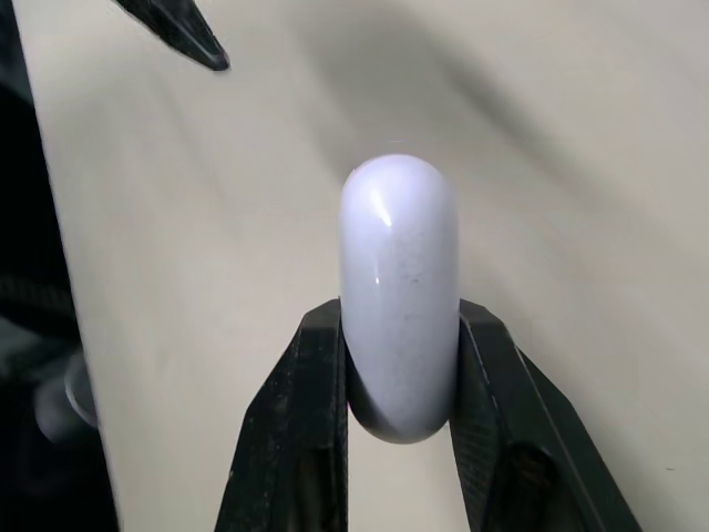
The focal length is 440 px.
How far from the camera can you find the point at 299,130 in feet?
0.77

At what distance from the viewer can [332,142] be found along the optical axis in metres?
0.23

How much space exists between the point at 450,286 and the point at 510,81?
0.613 feet

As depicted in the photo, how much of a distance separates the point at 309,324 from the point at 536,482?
0.139ft

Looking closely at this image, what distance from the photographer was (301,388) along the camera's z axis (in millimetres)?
64

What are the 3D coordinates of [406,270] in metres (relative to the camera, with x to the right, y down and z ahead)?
(0.008, 0.001, 0.067)

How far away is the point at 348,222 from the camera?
0.07m

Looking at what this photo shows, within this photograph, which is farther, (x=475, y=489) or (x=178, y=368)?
(x=178, y=368)

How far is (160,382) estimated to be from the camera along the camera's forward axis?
0.19 meters

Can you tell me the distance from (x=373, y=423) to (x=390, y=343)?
15 mm

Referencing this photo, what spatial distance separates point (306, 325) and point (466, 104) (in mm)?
182

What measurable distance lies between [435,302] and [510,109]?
0.583ft

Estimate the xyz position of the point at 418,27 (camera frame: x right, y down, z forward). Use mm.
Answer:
(34, -133, 238)

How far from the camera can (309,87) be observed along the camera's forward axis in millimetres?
245

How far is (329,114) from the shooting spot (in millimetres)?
235

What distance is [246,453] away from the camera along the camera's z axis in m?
0.06

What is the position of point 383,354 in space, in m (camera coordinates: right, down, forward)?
(0.004, 0.014, 0.070)

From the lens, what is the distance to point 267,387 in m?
0.07

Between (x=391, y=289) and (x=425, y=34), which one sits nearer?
(x=391, y=289)

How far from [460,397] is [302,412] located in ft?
0.09

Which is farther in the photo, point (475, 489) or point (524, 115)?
point (524, 115)
